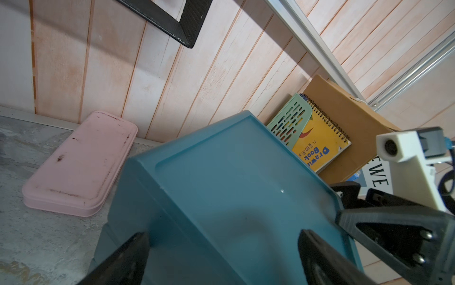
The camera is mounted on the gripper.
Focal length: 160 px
Compute the lateral displacement of the flat pink case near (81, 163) from the center of the fingertips. Measure in m.
left: 0.225 m

Forward gap along the gripper's axis between gripper tips and the flat pink case in m?
~0.152 m

